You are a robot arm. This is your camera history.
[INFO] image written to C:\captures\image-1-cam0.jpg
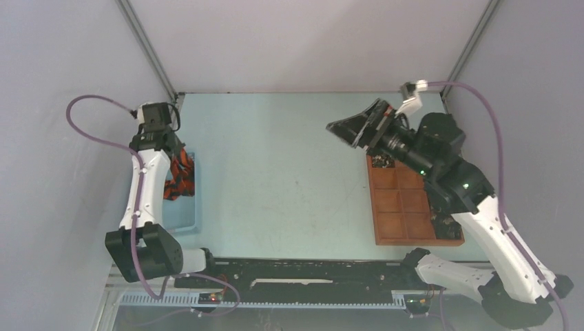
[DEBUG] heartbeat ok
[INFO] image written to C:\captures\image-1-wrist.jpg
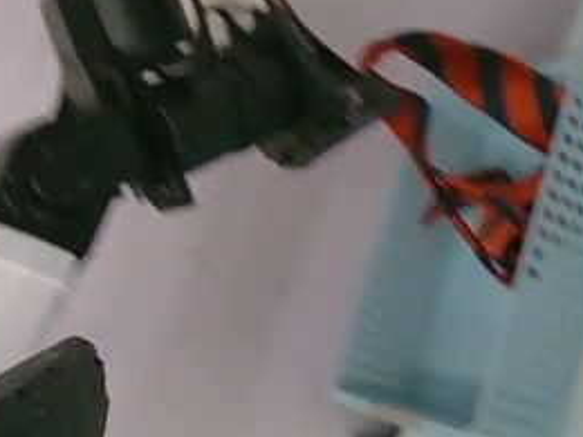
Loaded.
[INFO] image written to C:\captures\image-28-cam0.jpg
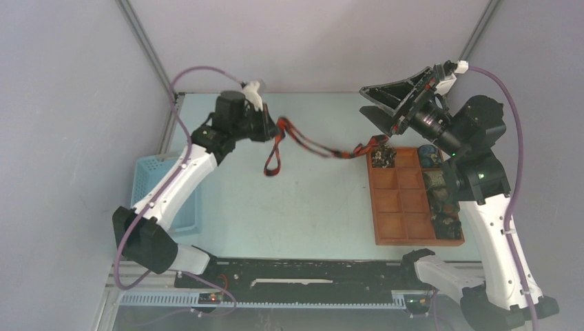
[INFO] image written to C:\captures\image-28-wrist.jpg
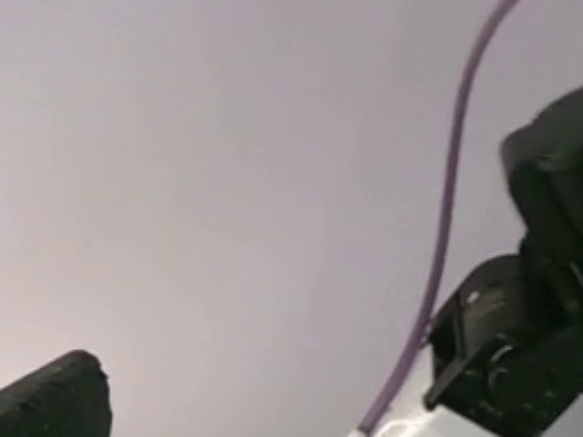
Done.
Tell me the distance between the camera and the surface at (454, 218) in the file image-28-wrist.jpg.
86.9cm
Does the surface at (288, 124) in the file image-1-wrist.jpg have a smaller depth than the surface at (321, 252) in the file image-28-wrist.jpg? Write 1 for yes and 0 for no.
1
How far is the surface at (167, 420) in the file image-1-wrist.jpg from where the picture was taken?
87.1cm
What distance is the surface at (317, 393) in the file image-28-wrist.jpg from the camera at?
88.0cm
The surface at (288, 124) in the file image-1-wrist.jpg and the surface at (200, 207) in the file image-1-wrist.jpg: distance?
27.5cm
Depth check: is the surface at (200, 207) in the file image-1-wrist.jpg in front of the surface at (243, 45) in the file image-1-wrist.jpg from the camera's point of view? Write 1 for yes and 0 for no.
0
